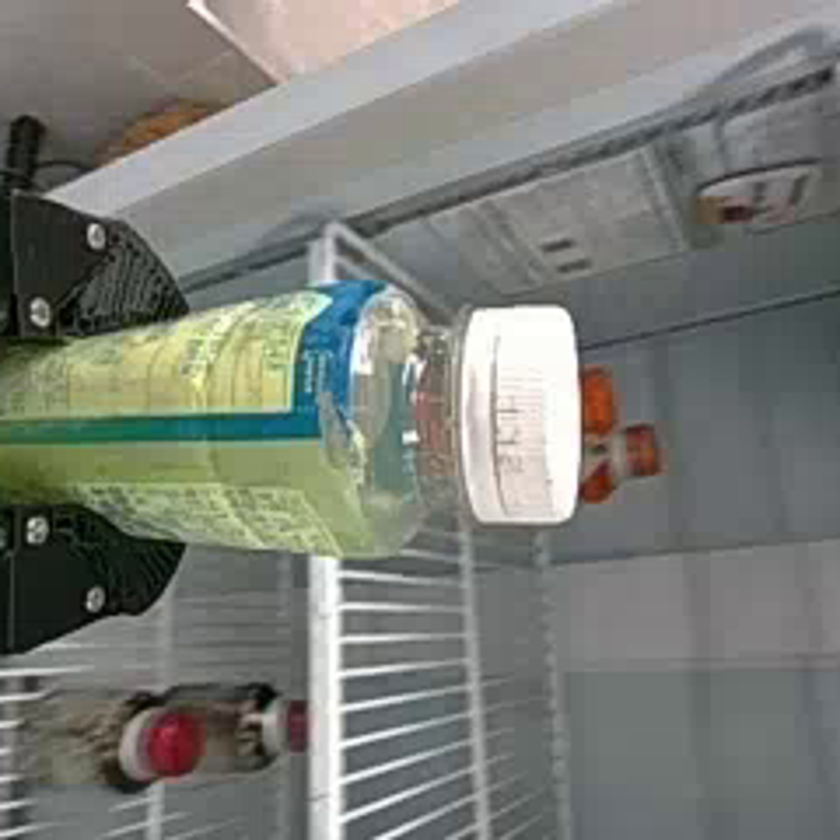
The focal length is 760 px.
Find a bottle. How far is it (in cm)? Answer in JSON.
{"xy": [288, 421], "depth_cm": 12.7}
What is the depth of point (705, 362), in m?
0.669
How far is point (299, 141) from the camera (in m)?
0.404
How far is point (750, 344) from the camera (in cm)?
65.2
